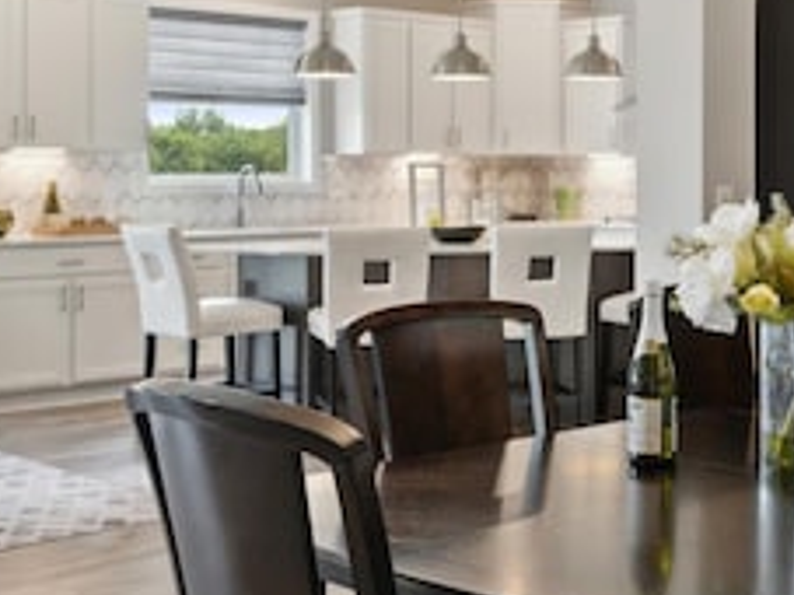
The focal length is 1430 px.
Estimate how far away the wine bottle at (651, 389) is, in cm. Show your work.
Endpoints: (651, 282), (651, 472)
True size ≈ 27.7 cm
Size in pixels = 472 − 282 = 190 px
Depth = focal length × true size / size in pixels = 1430 × 27.7 / 190 = 208.5 cm
